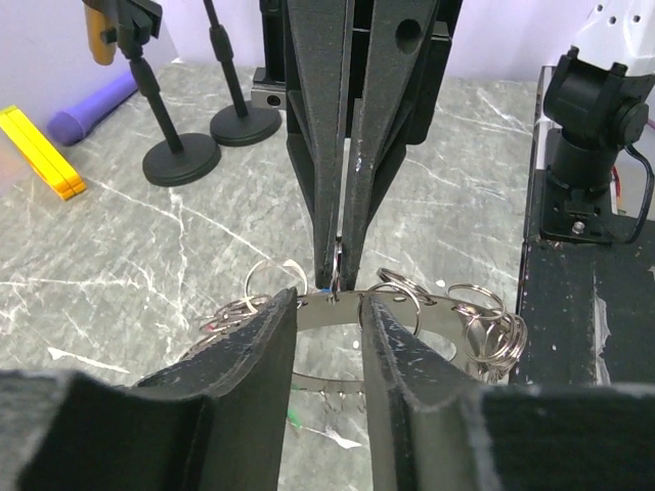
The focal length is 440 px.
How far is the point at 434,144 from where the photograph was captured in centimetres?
59.6

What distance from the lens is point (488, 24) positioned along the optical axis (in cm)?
67.4

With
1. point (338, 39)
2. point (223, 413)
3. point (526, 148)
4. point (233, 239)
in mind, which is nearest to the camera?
point (223, 413)

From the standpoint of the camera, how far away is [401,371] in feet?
0.265

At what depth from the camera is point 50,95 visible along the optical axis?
27.62 inches

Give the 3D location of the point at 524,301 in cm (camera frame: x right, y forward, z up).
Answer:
(18.6, 40.8, -5.3)

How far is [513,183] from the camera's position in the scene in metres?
0.521

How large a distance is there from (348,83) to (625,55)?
0.352 metres

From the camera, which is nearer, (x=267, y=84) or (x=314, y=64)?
(x=314, y=64)

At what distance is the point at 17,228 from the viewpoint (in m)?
0.592

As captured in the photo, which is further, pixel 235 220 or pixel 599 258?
pixel 235 220

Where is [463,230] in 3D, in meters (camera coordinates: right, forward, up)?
(0.150, 0.481, 0.016)

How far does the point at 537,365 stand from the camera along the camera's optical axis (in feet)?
1.187

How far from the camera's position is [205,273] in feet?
1.608

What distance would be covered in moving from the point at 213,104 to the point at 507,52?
1.606ft

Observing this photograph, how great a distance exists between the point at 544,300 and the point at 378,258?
0.168m

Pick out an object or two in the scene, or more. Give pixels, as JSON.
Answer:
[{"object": "band", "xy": [323, 312]}]

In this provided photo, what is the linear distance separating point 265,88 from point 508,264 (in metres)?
0.340
